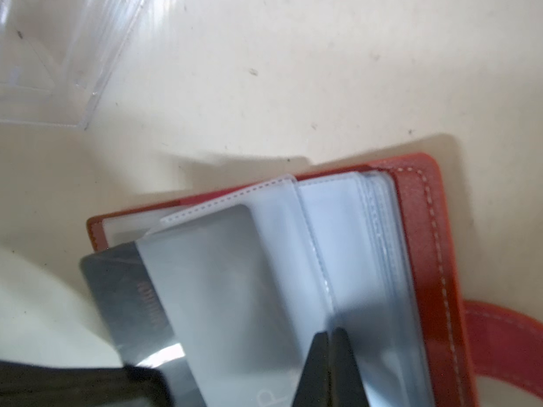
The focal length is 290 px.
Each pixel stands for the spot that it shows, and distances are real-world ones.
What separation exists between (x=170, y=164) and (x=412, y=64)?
0.092 meters

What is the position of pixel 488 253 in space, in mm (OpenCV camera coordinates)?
(57, 12, 69)

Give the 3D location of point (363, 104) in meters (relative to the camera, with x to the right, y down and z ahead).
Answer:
(0.025, -0.025, 0.076)

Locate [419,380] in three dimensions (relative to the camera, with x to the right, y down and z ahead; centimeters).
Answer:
(4.4, 4.9, 8.4)

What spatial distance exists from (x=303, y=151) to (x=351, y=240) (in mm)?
29

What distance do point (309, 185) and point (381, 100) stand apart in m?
0.030

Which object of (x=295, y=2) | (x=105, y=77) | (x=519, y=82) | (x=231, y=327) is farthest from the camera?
(x=105, y=77)

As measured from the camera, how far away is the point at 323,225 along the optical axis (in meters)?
0.088

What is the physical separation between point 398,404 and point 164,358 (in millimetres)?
80

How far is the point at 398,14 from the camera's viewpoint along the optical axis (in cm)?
6.5

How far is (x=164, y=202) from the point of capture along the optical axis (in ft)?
0.417

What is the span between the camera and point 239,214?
0.319 feet

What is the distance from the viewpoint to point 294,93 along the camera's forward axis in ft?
0.280

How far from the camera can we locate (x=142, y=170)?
130 millimetres

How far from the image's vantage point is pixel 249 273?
0.333 feet

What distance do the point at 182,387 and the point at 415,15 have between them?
131 millimetres

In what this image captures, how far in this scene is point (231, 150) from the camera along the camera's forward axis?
0.338 feet

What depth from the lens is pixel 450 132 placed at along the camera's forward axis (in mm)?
66

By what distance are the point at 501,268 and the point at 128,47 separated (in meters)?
0.141

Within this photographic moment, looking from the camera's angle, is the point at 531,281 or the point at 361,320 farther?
the point at 361,320

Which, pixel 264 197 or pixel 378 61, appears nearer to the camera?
pixel 378 61

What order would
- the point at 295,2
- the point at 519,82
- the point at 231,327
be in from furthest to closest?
the point at 231,327
the point at 295,2
the point at 519,82

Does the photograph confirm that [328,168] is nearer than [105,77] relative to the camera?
Yes
